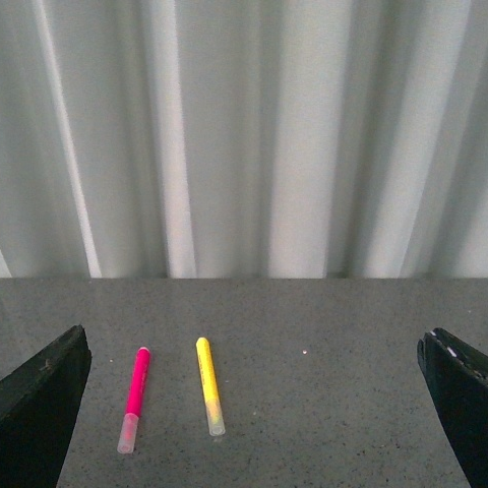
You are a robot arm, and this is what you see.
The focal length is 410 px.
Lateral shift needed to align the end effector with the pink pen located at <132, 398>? Left 9.7 centimetres.
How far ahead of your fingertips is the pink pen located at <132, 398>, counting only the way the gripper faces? 21.8 centimetres.
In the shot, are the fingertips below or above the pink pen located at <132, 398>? Above.
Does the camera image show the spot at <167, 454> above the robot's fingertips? No.
